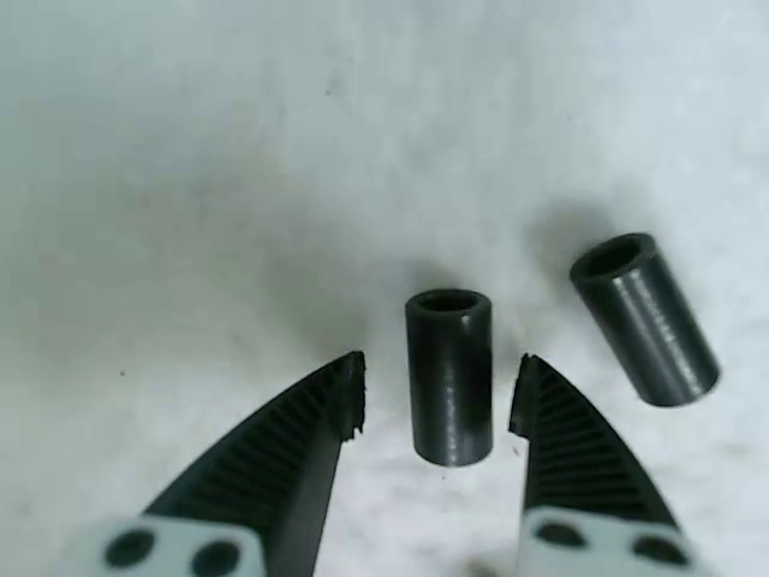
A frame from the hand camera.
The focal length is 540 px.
From the lens, the smooth black tubular sleeve located at <623, 281> is about 0.101 m away.
